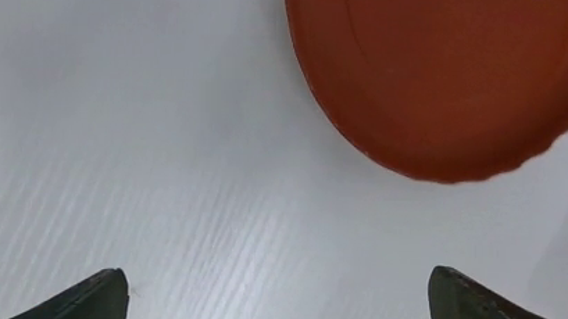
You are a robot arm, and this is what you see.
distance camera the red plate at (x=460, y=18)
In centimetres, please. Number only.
23.8

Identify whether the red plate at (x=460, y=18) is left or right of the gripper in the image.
right

